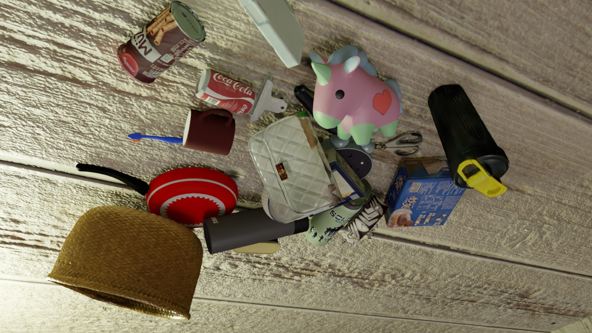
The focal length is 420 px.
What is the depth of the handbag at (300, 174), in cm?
81.8
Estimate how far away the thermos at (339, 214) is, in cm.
105.9
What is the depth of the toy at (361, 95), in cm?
74.2
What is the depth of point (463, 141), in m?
0.718
